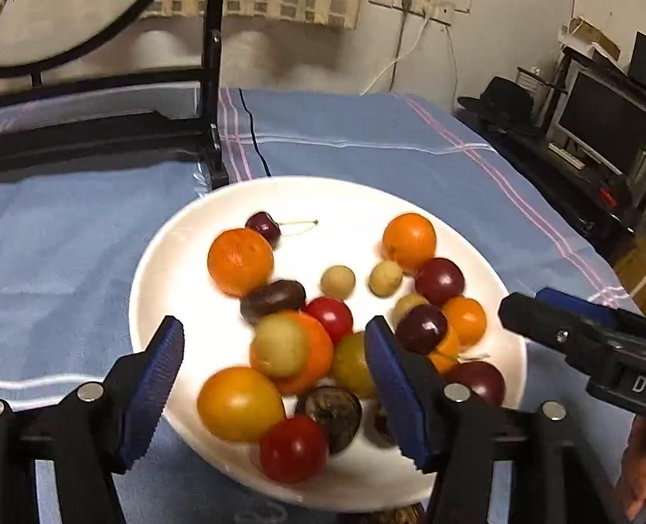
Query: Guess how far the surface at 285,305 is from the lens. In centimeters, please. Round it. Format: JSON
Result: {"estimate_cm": 19}
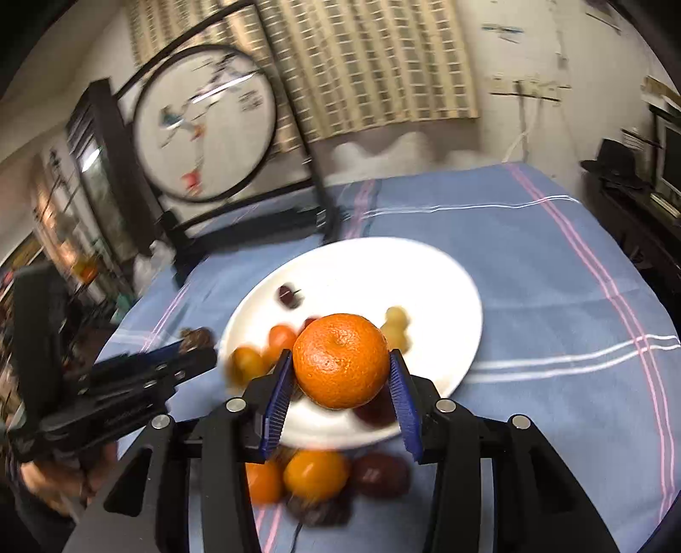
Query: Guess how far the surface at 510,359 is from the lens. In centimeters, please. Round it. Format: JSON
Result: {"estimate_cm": 19}
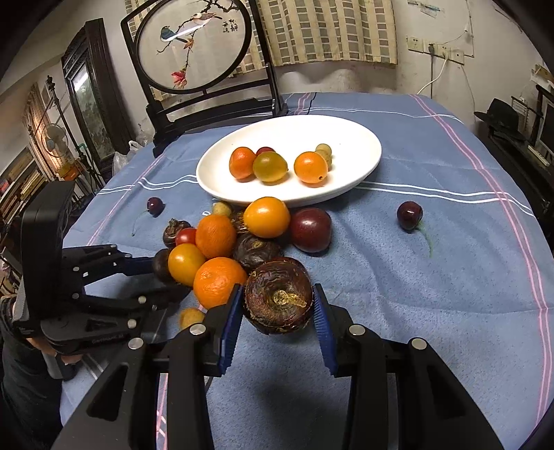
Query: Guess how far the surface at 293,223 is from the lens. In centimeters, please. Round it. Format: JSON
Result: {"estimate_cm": 18}
